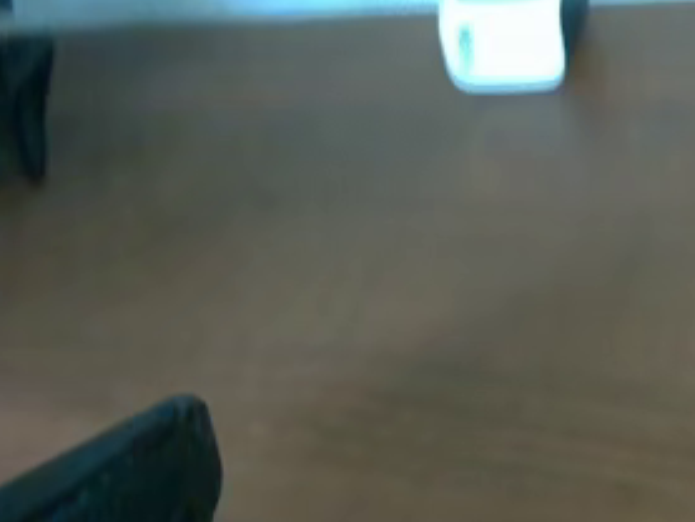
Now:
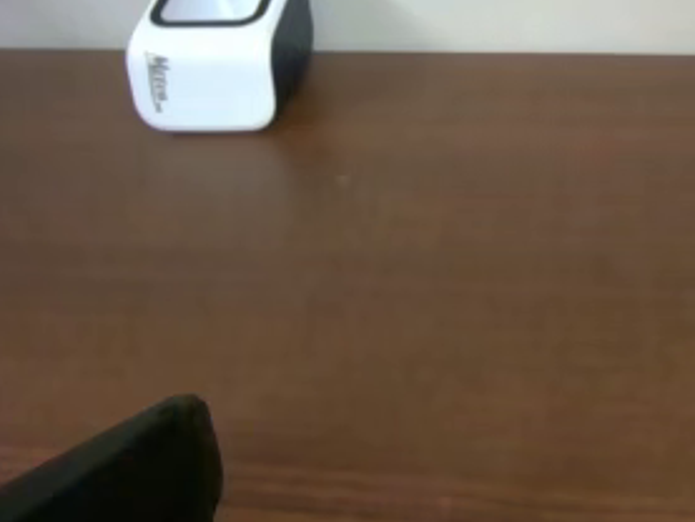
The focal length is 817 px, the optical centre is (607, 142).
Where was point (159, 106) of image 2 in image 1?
[468, 72]
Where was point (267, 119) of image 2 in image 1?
[558, 79]
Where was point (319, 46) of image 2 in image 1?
[597, 1]
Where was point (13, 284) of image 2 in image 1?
[381, 230]
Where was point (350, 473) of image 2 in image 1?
[670, 410]
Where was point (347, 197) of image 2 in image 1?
[637, 152]
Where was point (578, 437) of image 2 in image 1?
out of view
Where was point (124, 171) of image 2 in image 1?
[447, 129]
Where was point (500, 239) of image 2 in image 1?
out of view
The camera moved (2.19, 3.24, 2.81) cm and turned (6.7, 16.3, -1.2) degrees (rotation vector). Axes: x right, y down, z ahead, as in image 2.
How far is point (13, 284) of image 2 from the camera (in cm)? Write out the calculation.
Same point in image 1: (381, 230)
Lens distortion: too large to triangulate
Depth by eye ≈ 39.0 cm
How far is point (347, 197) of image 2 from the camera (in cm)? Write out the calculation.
Same point in image 1: (637, 152)
Lens distortion: small
With the camera's turn undone = (637, 152) rotated by (-6.7, -16.3, 1.2) degrees = (398, 249)
Shift in y = 249 - 197 = 52 px
Pixels from centre = 249 - 142 = 107 px
Depth = (focal length · move down - pixels from centre · move ahead) / shift = (817 · 3.24 - 107 · 2.81) / 52 = (2647.08 - 300.67) / 52 = 2346.41 / 52 = 45.1 cm
